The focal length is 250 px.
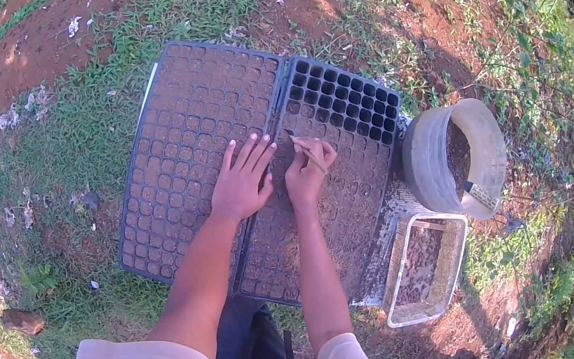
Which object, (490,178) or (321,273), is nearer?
(321,273)

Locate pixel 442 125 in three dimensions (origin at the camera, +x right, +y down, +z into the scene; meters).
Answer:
(0.295, -0.104, 0.395)

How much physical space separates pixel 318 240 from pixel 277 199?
12.1 cm

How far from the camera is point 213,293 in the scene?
24.0 centimetres

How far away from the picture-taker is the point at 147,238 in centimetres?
44.9

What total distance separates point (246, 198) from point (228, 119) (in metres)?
0.159

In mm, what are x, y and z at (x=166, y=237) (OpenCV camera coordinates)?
(-246, 118, 456)

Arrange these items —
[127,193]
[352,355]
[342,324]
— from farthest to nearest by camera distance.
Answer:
[127,193] → [342,324] → [352,355]

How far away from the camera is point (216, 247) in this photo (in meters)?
0.309

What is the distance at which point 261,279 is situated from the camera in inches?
19.13

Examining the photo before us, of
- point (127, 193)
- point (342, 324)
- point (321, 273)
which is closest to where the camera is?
point (342, 324)

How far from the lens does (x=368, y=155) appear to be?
1.703 ft

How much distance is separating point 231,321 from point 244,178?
39.9 centimetres

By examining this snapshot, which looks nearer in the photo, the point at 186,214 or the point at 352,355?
the point at 352,355

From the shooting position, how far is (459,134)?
1.797ft

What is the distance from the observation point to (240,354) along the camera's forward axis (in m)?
0.468

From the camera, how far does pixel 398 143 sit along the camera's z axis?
0.576 metres

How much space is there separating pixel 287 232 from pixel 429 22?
183.4 cm

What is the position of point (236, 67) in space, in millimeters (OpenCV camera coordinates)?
(-99, -233, 472)

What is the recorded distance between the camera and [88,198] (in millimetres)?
1116

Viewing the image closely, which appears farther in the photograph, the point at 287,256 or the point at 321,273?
the point at 287,256

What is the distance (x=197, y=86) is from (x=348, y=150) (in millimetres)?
336

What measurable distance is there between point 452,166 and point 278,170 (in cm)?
45.2
